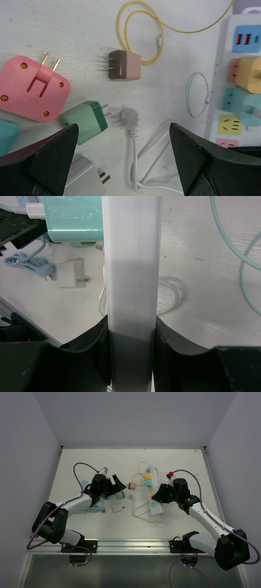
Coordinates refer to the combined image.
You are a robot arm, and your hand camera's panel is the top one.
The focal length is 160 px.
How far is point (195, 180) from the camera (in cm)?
9.1
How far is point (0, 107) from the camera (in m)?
0.14
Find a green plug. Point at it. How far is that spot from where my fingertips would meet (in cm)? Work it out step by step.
Where the fingertips would meet: pixel (124, 125), depth ≈ 14.8 cm
Green plug: pixel (82, 122), depth ≈ 18.8 cm
Ahead = object depth − fingertip depth = 18.8 − 14.8 = 4.0 cm
Right of the fingertips ≈ -5.1 cm
Down from the fingertips ≈ 0.3 cm
Straight-line distance = √(ahead² + right² + down²) = √(4.0² + (-5.1)² + 0.3²) = 6.5 cm
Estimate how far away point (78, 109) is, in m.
0.19
